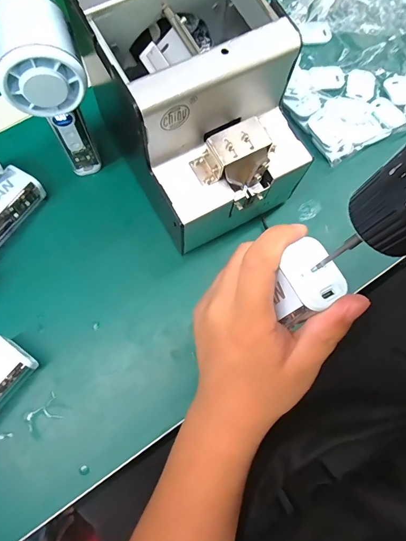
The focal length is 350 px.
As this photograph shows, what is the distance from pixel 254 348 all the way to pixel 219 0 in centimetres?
26.7

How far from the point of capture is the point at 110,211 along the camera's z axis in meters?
0.355

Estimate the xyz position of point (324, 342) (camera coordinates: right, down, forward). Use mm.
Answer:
(64, 38, 187)

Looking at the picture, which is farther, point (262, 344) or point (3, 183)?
point (3, 183)

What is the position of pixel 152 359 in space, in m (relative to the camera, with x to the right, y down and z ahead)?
(-0.046, 0.082, 0.317)

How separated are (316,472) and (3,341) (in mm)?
276

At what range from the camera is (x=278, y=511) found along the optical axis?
270mm

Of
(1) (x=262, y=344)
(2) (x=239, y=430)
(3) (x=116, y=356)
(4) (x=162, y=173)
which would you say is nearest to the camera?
(1) (x=262, y=344)

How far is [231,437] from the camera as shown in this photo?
22.4cm

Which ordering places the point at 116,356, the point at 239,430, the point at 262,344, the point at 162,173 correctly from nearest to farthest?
the point at 262,344
the point at 239,430
the point at 162,173
the point at 116,356

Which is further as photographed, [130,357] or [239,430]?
[130,357]

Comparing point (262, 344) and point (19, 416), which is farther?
point (19, 416)

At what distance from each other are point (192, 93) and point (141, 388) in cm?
23.9

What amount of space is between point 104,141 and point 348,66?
0.954 feet

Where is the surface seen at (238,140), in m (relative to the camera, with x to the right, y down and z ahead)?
(0.026, -0.096, 0.260)

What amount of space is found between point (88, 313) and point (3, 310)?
0.080m

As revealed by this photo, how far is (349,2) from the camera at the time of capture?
41.3 cm

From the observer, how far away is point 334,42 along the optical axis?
0.419 meters

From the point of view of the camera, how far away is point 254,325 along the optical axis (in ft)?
0.628

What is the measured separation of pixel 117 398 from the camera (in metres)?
0.306

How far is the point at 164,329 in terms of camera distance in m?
0.326

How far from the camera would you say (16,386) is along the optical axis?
0.296 m

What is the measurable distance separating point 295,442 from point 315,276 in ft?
0.616
